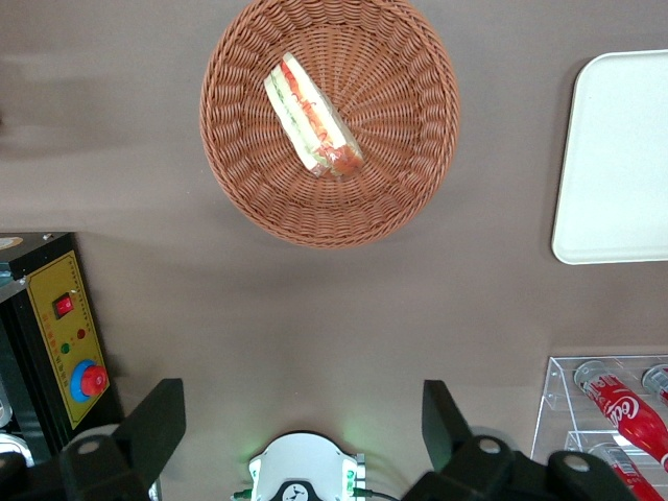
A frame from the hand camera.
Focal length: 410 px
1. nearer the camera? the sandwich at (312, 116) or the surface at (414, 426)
the sandwich at (312, 116)
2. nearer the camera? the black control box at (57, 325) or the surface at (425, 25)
the surface at (425, 25)
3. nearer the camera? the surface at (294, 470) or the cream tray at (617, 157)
the cream tray at (617, 157)
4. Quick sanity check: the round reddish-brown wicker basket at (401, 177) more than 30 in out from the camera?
no
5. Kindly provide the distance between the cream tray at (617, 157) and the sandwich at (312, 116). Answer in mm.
398 mm
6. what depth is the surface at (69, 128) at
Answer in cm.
51.4 cm
